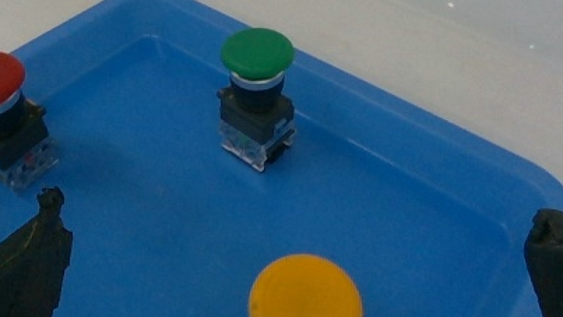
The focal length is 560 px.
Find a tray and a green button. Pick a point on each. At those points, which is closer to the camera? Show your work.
Tray: at (384, 190), depth ≈ 31.4 cm
Green button: at (254, 53), depth ≈ 28.5 cm
Compare the depths: 28.5 < 31.4
Closer: green button
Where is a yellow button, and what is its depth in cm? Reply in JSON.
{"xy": [303, 298], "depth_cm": 18.7}
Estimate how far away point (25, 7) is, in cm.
45.6
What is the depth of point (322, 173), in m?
0.322
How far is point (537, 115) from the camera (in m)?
0.365
